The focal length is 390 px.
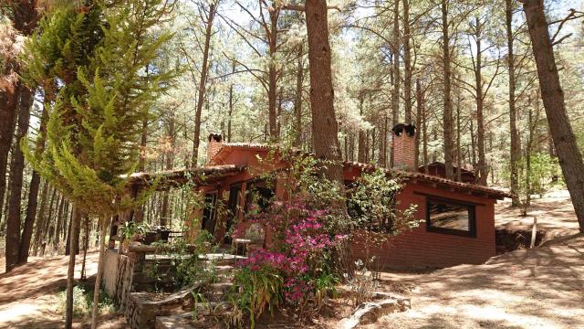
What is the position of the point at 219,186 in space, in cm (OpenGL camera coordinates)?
(-289, -89, -1575)

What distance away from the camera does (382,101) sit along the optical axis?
23531mm

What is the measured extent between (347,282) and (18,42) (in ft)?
29.5

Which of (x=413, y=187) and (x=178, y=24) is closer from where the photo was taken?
(x=413, y=187)

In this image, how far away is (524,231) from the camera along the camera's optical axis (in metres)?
15.0

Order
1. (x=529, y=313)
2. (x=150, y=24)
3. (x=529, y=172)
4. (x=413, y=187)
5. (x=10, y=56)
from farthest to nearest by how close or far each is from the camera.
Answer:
(x=529, y=172) > (x=413, y=187) > (x=10, y=56) > (x=150, y=24) > (x=529, y=313)

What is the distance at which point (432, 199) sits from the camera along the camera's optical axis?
1352 cm

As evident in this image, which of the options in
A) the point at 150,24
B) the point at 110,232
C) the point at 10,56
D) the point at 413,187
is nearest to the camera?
the point at 150,24

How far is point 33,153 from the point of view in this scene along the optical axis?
6.58 meters

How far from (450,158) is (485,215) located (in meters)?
3.66

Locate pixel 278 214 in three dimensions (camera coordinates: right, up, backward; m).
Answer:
(-0.22, -0.83, -6.57)

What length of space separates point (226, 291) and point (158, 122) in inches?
819

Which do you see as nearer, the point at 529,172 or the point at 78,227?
the point at 78,227

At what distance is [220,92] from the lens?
28812 millimetres

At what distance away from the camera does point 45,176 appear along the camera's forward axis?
6.20 meters

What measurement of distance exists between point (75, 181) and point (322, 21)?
5947mm

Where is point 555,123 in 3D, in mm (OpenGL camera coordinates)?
(6567, 1013, -9852)

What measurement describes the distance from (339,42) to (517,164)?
30.7 feet

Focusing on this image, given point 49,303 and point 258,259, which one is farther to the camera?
point 49,303

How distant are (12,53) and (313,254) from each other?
27.2 feet

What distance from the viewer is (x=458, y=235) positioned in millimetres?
13859

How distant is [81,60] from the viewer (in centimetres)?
755

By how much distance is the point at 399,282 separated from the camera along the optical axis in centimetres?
798
